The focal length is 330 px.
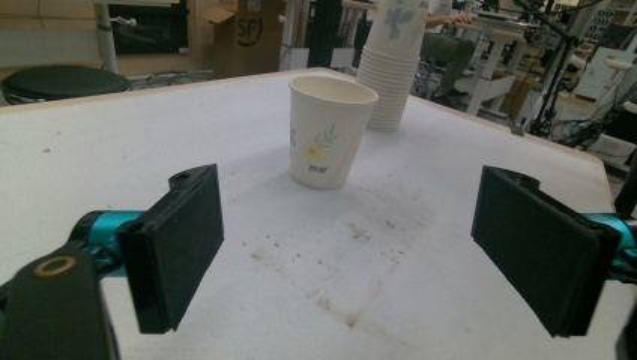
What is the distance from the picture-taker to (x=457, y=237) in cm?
25.5

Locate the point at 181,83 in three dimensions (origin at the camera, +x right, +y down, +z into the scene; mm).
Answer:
(-1017, -716, 2401)

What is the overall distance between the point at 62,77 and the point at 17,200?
104.8 cm

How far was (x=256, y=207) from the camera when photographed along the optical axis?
245 millimetres

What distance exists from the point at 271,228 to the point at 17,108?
297 mm

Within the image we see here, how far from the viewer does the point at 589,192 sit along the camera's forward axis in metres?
0.376

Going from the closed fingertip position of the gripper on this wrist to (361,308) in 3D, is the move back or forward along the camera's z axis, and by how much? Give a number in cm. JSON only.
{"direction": "forward", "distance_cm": 6.9}

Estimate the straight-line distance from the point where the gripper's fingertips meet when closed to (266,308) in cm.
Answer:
9.2

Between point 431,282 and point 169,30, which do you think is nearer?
point 431,282

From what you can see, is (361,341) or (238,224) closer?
(361,341)

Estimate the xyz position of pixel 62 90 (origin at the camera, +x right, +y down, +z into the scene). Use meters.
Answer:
(-0.728, -0.254, 0.918)

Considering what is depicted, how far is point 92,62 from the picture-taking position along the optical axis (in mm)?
1713

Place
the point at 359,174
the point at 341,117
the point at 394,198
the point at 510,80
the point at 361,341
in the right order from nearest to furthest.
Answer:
the point at 361,341 < the point at 341,117 < the point at 394,198 < the point at 359,174 < the point at 510,80

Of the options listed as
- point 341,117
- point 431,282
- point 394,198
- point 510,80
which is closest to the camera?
point 431,282

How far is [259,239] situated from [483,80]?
2553 millimetres

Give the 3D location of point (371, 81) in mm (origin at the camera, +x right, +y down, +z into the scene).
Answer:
(66, -121, 402)

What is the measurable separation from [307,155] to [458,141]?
276 mm

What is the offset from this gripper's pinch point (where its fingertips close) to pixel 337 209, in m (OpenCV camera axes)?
(0.005, 0.016, 0.147)

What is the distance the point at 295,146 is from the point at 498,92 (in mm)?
2932

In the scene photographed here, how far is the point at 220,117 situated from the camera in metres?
0.380

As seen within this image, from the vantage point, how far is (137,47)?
231.9 cm

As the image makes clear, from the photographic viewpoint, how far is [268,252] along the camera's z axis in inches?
8.17

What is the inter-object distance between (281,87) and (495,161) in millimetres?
329

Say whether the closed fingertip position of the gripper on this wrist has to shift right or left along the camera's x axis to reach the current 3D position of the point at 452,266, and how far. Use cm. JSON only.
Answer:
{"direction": "right", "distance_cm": 8.3}

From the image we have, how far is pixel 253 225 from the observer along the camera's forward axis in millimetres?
227

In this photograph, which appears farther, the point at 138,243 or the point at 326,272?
the point at 326,272

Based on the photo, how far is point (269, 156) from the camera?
31.9 centimetres
